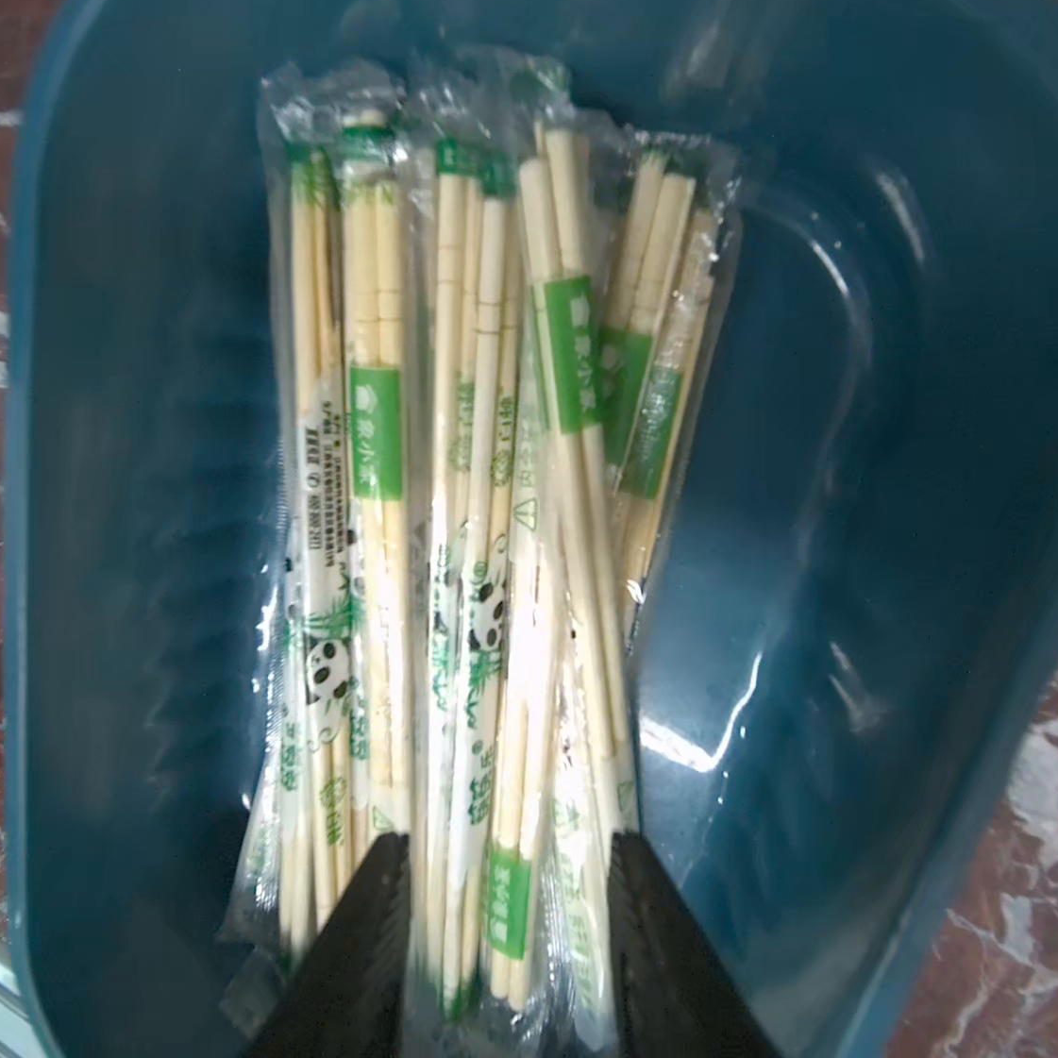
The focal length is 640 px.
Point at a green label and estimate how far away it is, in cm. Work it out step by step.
Location: (377, 414)
Edges: (377, 367), (377, 498)
Apparent size = 498 - 367 = 131 px
True size ≈ 2.7 cm
Depth = focal length × true size / apparent size = 640 × 2.7 / 131 = 13.2 cm
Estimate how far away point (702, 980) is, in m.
0.066
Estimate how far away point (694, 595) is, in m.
0.151
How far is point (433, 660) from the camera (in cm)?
14.9
